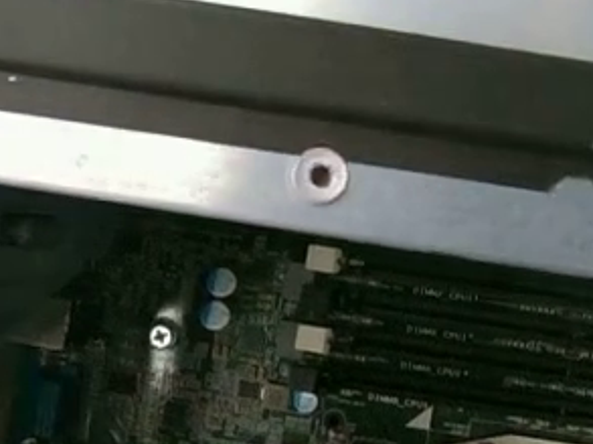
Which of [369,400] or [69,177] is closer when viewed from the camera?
[69,177]

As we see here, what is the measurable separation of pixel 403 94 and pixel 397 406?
16.0cm

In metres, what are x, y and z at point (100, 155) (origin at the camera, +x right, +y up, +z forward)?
(-0.017, 0.006, 0.073)

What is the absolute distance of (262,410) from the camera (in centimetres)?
22.0

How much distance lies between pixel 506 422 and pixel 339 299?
0.186 ft

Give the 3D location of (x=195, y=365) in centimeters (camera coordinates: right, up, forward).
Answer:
(-2.7, -3.9, 22.2)

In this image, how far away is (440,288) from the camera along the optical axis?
0.705 feet

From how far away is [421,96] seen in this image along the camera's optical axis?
0.225 feet

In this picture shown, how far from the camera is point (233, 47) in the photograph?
0.231 ft

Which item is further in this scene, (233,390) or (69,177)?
(233,390)

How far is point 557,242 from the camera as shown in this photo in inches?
2.70

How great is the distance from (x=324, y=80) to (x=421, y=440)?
165mm

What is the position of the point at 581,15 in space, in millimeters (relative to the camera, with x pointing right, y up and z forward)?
(88, 64, 239)

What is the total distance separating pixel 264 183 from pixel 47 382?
16.7 centimetres

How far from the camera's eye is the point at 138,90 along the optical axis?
72 mm

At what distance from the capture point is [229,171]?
7.2cm

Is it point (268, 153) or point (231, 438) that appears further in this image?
point (231, 438)

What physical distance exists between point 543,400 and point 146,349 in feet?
0.355

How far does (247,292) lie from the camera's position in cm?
22.1

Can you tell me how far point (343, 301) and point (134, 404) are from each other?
0.064 metres

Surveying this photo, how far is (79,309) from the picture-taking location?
0.738ft
